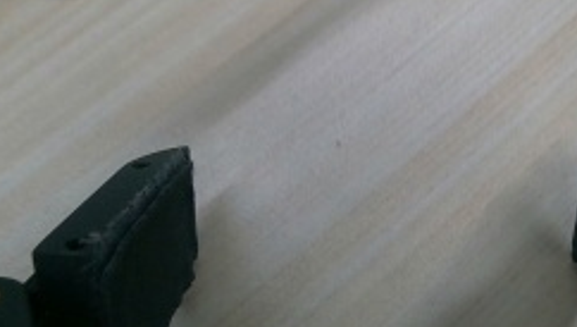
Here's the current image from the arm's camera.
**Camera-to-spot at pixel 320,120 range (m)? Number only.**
0.118

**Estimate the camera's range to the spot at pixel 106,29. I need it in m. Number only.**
0.131

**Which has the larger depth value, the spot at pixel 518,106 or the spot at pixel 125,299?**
spot at pixel 518,106

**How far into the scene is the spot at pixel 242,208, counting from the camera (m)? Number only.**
0.113

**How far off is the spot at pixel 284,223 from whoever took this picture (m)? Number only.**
0.111

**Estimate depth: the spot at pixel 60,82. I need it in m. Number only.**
0.128

